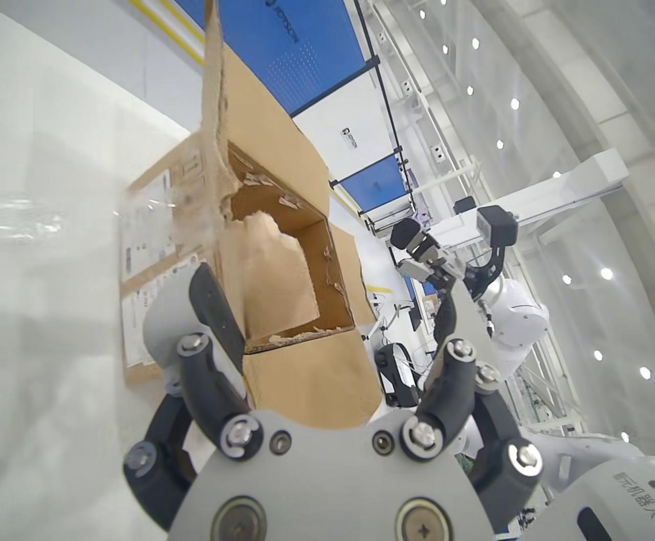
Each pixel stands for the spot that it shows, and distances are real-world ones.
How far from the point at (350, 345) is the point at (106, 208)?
15.1 in
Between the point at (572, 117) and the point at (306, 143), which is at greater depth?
The point at (572, 117)
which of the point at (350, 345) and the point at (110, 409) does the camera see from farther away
The point at (350, 345)
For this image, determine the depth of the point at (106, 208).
11.2 in
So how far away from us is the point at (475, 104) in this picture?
281.8 in
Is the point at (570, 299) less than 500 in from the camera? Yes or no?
Yes
